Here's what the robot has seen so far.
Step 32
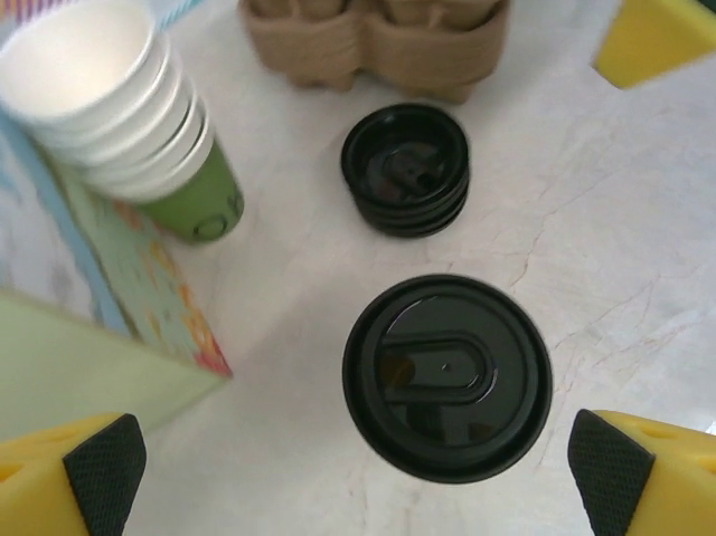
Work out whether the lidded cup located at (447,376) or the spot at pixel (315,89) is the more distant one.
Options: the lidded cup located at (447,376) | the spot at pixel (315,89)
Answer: the spot at pixel (315,89)
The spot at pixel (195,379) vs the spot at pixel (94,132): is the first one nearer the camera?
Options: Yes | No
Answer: No
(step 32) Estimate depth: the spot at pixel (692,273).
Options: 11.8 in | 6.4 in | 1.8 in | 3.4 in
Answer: 11.8 in
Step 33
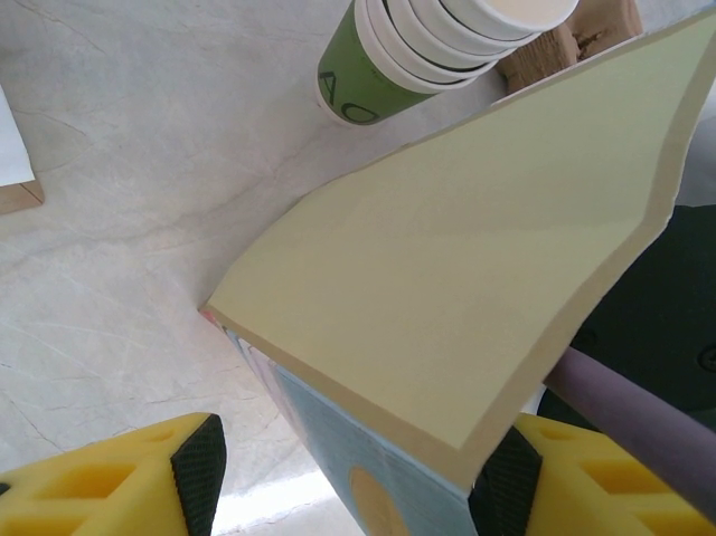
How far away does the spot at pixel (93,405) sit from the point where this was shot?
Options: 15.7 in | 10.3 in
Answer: 10.3 in
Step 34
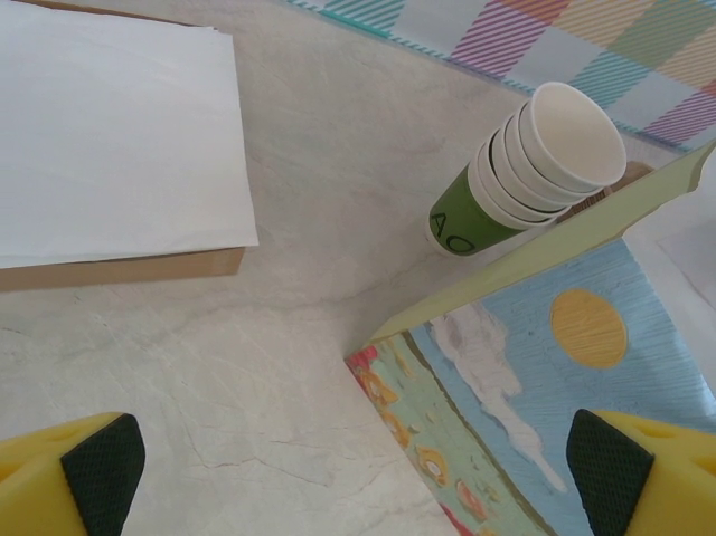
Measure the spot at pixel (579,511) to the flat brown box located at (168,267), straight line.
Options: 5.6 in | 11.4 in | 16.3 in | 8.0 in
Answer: 11.4 in
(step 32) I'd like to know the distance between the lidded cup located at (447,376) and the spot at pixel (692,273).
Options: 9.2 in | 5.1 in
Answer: 9.2 in
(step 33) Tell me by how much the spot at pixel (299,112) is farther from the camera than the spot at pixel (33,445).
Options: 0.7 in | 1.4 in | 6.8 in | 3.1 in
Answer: 3.1 in
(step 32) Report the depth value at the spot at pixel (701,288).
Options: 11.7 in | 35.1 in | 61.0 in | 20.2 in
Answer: 11.7 in
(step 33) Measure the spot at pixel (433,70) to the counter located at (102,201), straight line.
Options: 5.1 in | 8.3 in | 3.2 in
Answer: 8.3 in
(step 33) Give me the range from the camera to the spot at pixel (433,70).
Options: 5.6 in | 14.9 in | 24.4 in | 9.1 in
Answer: 9.1 in
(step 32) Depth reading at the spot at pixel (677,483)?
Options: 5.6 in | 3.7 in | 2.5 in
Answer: 2.5 in
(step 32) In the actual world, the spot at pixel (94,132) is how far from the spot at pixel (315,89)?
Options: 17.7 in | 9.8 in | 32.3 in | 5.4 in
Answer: 9.8 in
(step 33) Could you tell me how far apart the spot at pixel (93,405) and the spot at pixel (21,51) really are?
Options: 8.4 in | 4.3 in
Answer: 8.4 in
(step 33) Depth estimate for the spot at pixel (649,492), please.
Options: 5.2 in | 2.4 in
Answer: 2.4 in
